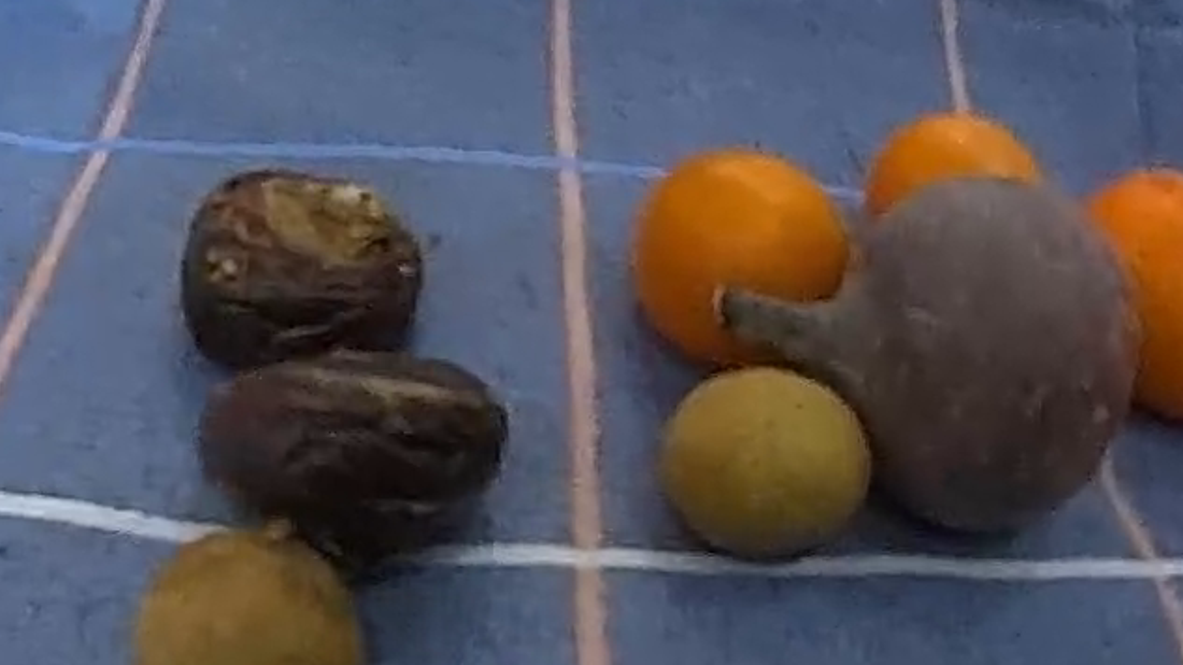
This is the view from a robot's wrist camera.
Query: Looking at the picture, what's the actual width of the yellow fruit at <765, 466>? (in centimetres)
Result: 2.8 cm
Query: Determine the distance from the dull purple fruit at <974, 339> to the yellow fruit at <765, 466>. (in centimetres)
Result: 3.2 cm
